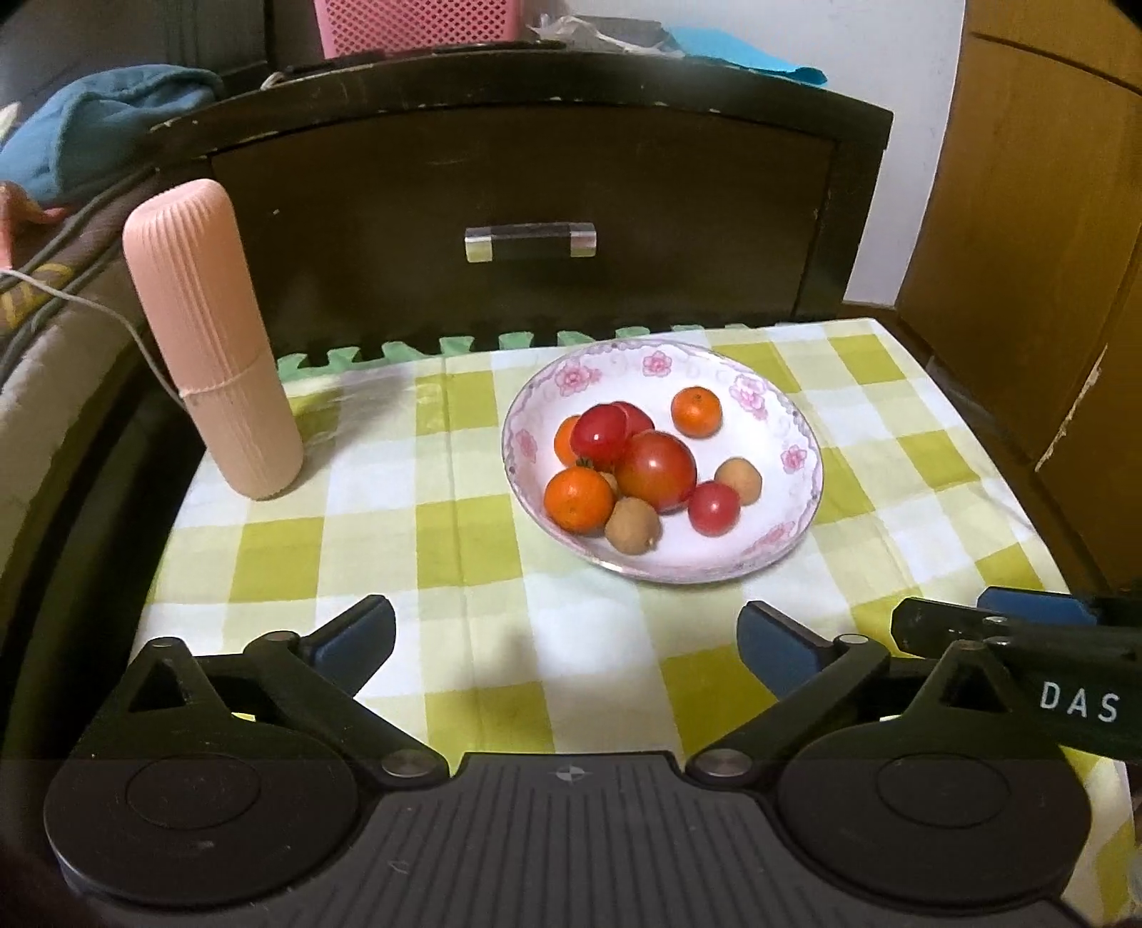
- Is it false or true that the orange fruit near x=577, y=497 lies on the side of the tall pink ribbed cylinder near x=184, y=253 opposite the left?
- True
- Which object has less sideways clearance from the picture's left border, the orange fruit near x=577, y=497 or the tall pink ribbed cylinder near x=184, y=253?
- The tall pink ribbed cylinder
